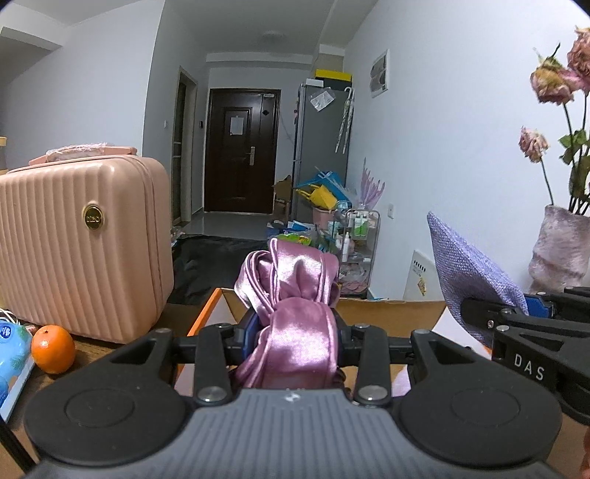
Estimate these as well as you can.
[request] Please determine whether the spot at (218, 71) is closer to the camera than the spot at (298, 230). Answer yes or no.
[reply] No
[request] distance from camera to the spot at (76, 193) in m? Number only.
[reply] 0.22
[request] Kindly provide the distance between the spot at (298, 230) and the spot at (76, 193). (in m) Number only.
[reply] 2.56
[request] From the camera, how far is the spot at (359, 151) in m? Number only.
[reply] 2.38
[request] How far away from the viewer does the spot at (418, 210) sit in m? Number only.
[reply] 1.34
